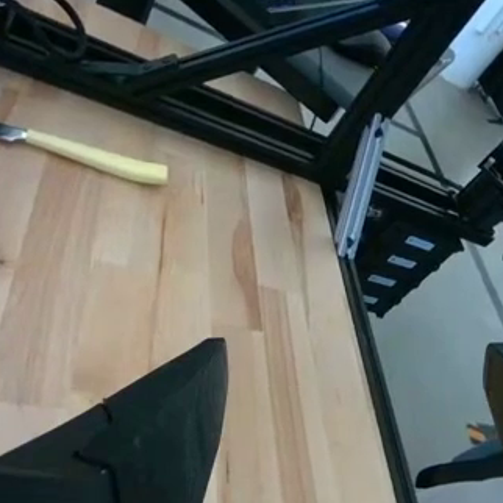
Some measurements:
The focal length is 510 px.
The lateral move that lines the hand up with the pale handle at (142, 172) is 6.0 inches left.
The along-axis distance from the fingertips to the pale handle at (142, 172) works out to 12.9 inches.
